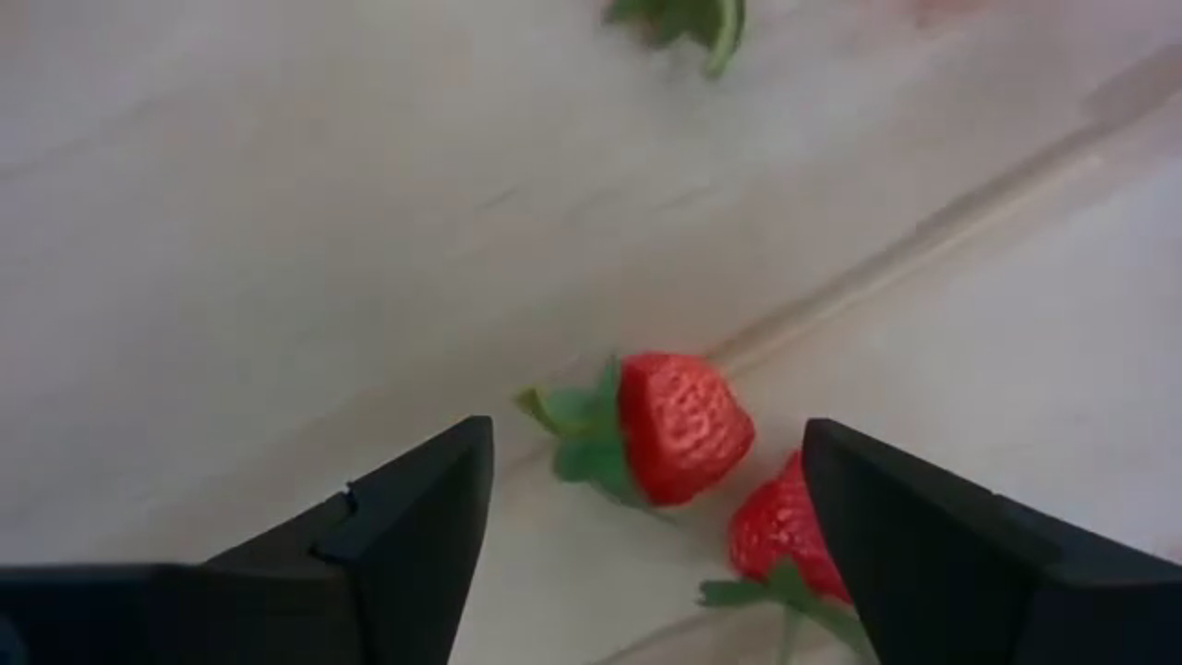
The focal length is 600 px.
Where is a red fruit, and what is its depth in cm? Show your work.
Pixel: (687, 425)
Endpoints: (631, 357), (715, 483)
Span in pixels = sqrt((715 - 631)**2 + (483 - 357)**2) = 151 px
Physical span ~ 3.0 cm
Distance from the camera = focal length * physical span / span in pixels = 600 * 3.0 / 151 = 11.9 cm
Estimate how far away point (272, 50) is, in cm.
12.6
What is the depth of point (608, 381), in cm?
12.7
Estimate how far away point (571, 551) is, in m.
0.145
